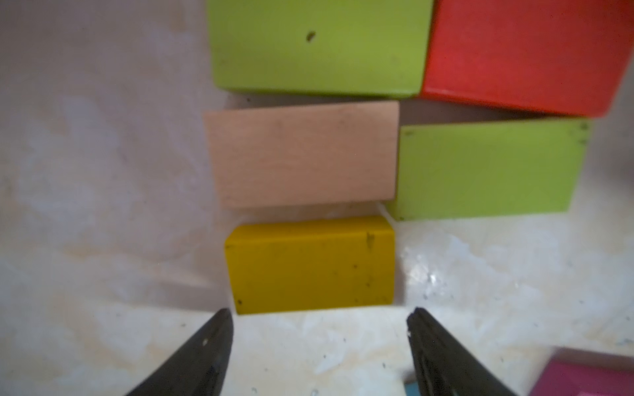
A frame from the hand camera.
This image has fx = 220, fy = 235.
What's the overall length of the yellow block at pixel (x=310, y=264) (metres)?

0.061 m

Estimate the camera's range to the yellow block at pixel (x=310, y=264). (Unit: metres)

0.082 m

